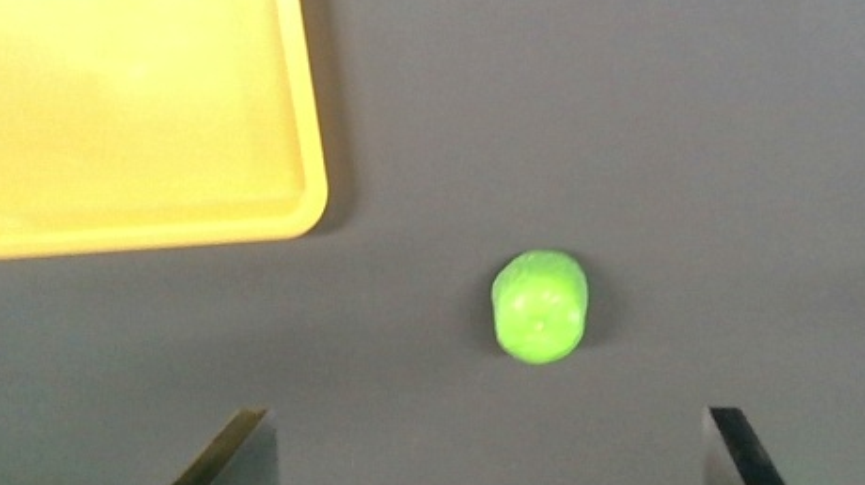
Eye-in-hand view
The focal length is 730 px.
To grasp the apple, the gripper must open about 7 cm.
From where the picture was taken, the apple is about 50 cm away.
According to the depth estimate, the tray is 51 cm from the camera.
